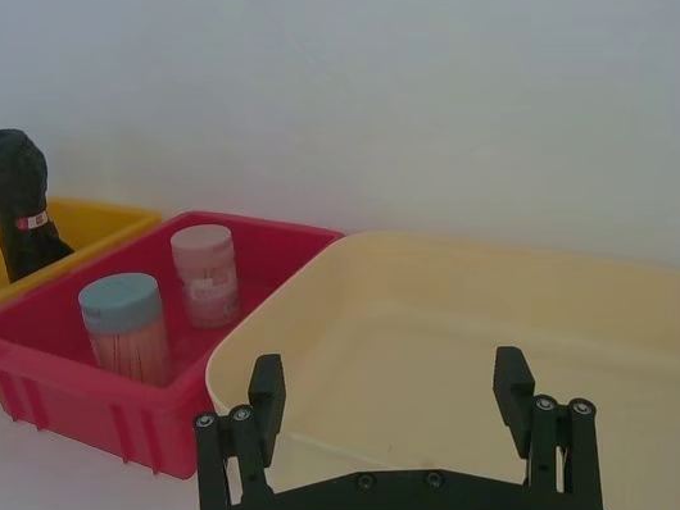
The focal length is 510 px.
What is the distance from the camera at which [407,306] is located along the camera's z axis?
455 millimetres

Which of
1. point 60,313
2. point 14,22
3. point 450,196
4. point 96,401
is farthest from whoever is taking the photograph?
point 14,22

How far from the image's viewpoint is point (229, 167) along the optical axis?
496mm

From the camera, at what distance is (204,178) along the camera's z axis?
0.510 meters

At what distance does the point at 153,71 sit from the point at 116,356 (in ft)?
0.913

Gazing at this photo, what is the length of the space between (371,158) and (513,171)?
0.402 feet

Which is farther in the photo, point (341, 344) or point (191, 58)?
point (191, 58)

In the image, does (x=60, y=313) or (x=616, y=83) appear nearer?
(x=616, y=83)

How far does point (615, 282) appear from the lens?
38.0cm

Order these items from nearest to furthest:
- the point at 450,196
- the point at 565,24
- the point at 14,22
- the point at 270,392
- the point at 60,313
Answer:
the point at 270,392 < the point at 565,24 < the point at 60,313 < the point at 450,196 < the point at 14,22

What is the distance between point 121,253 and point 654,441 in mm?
426

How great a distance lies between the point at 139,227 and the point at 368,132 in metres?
0.235

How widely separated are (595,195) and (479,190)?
9.3 centimetres

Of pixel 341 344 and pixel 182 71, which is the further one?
pixel 182 71

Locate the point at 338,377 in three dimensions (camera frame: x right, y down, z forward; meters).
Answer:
(-0.001, 0.093, 0.384)

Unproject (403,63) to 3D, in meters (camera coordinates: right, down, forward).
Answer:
(0.051, -0.155, 0.404)

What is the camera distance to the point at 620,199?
1.276 feet

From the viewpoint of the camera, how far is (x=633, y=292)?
0.376 m

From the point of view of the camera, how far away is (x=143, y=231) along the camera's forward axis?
49.2 centimetres

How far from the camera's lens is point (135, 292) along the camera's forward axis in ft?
1.127

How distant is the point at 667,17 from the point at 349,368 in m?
0.338

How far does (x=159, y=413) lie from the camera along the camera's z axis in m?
0.275

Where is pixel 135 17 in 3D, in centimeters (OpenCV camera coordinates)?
(-18.4, -21.5, 46.3)
